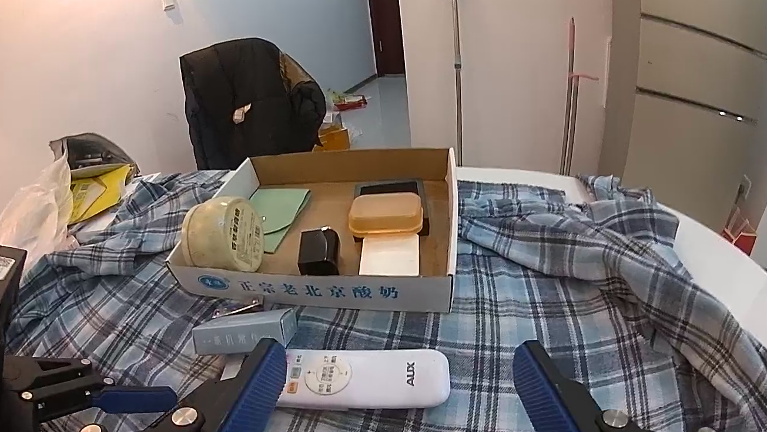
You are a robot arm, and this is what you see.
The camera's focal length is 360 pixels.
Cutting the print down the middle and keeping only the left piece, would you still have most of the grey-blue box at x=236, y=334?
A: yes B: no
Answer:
A
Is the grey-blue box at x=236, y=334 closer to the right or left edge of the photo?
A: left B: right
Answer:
A
